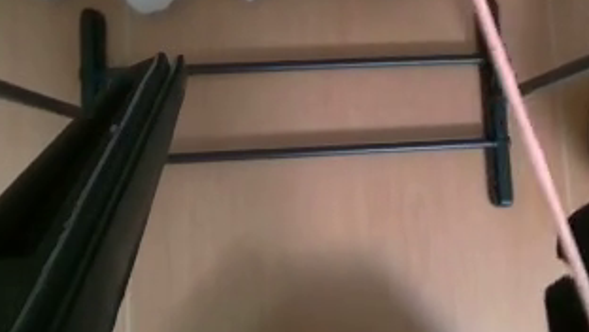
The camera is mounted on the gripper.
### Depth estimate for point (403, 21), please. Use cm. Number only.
121.8

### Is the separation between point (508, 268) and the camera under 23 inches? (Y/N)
N.

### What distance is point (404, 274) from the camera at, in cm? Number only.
118.3

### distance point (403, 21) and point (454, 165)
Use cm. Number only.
30.5

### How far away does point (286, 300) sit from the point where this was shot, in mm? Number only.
1180

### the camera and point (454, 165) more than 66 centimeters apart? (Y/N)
Y.

